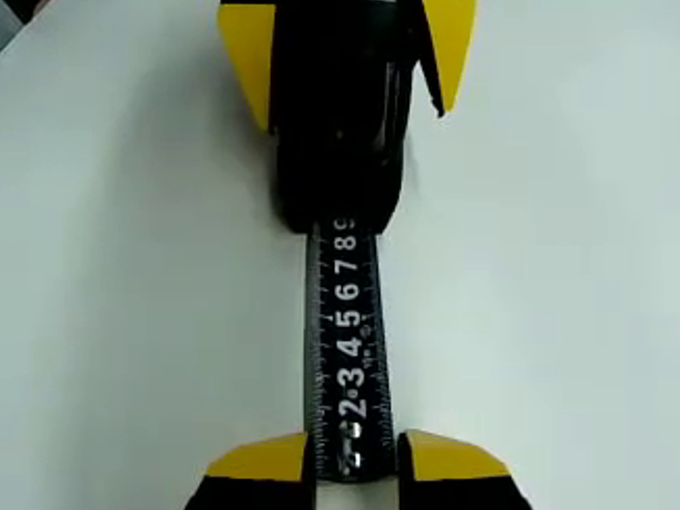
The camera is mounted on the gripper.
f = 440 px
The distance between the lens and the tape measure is twelve centimetres.
